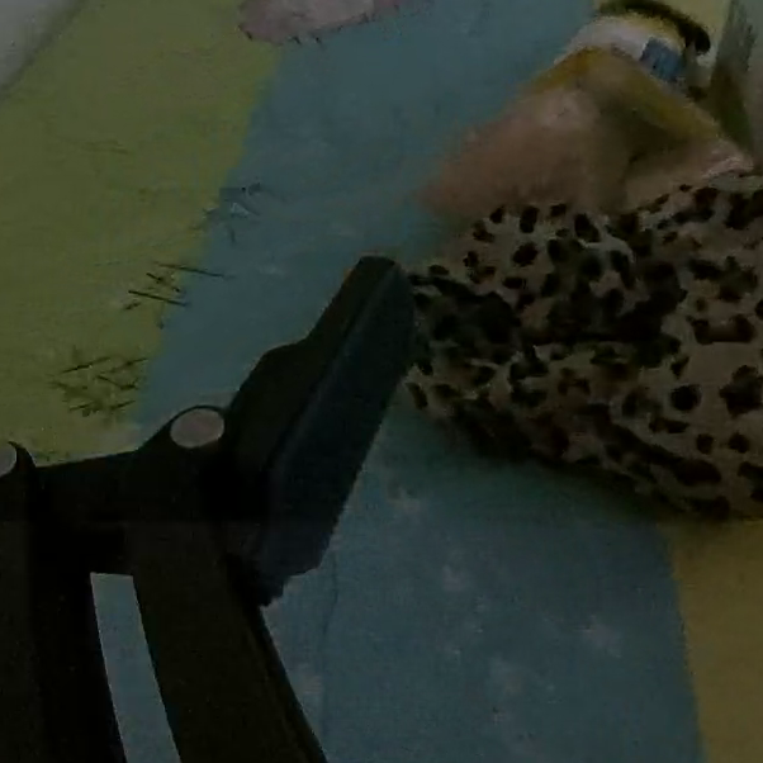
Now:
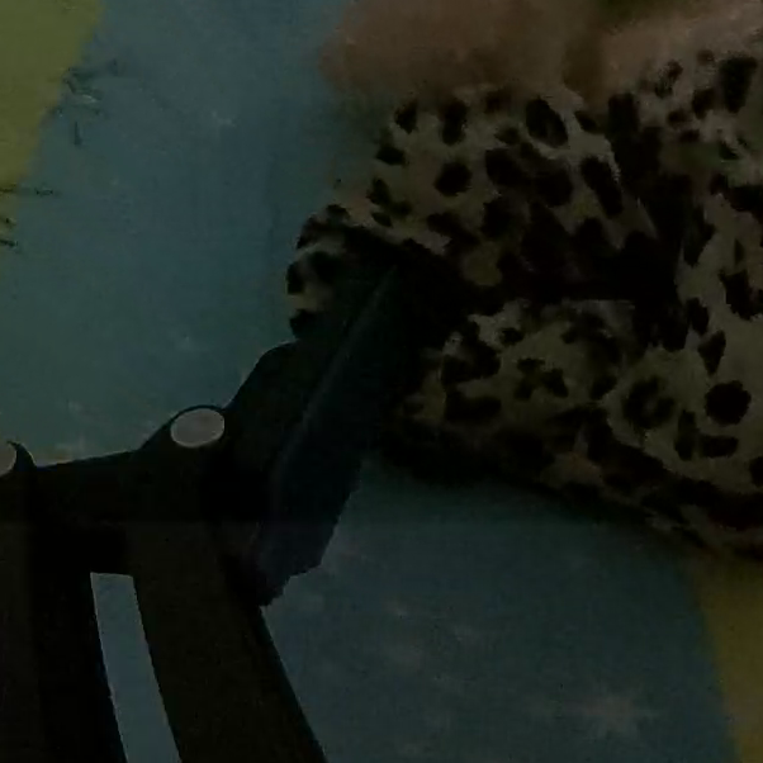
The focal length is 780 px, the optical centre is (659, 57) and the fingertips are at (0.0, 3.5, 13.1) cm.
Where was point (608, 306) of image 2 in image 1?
[620, 346]
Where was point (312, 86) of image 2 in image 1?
[416, 211]
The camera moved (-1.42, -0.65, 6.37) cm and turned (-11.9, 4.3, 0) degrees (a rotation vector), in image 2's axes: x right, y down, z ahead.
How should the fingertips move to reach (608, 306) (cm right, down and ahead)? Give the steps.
Same point in image 1: (620, 346)
Lens distortion: too large to triangulate
Estimated depth ≈ 10.7 cm
Right of the camera ≈ -0.7 cm
Down from the camera ≈ 3.6 cm
Offset = (right, down, depth) - fingertips = (-0.7, 3.6, 10.7) - (0.0, 3.5, 13.1) = (-0.7, 0.1, -2.4) cm
Is that point where the fingertips would close? yes
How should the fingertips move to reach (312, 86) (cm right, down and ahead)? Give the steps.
Same point in image 1: (416, 211)
Lens distortion: too large to triangulate
Estimated depth ≈ 16.0 cm
Right of the camera ≈ -7.7 cm
Down from the camera ≈ 0.7 cm
Offset = (right, down, depth) - fingertips = (-7.7, 0.7, 16.0) - (0.0, 3.5, 13.1) = (-7.7, -2.8, 2.9) cm
Is that point where the fingertips would close? no
